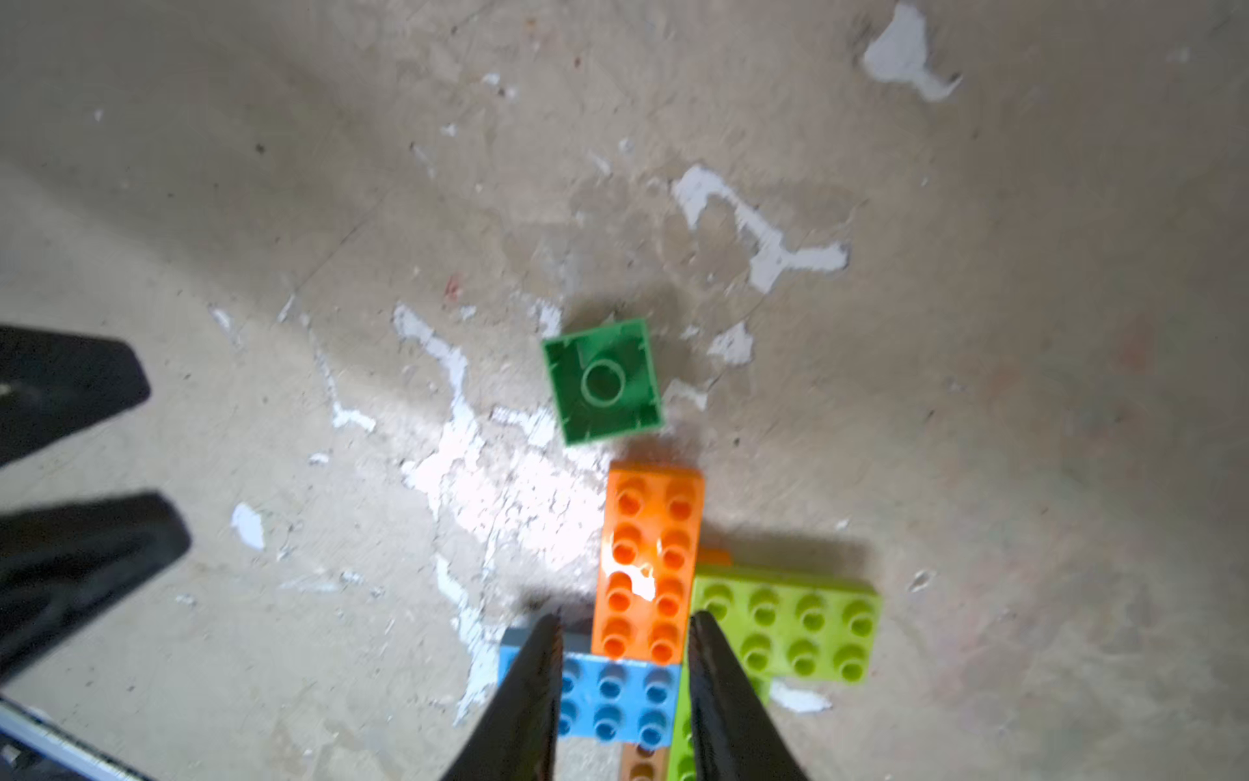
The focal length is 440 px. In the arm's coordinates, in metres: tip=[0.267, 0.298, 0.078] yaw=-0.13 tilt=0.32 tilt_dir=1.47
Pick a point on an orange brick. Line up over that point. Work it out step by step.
Orange brick: at (648, 541)
Going straight down, the gripper lands at: (626, 537)
Gap right in the image: about 0.006 m
Gap up in the image: about -0.003 m
Image right, in the arm's axes = (cos(yaw), sin(yaw)) = (cos(-0.13), sin(-0.13)) = (0.992, -0.130)
Image up, in the arm's axes = (-sin(yaw), cos(yaw)) = (0.130, 0.992)
Move = gap right * image right + gap up * image up = 0.006 * (0.992, -0.130) + (-0.003) * (0.130, 0.992) = (0.006, -0.004) m
Target = tip + move = (0.267, 0.298) + (0.006, -0.004) = (0.273, 0.294) m
Distance to move = sqrt(0.006^2 + (-0.004)^2) = 0.007 m
Lined up to begin with (within 0.02 m)? 0.007 < 0.02, so yes
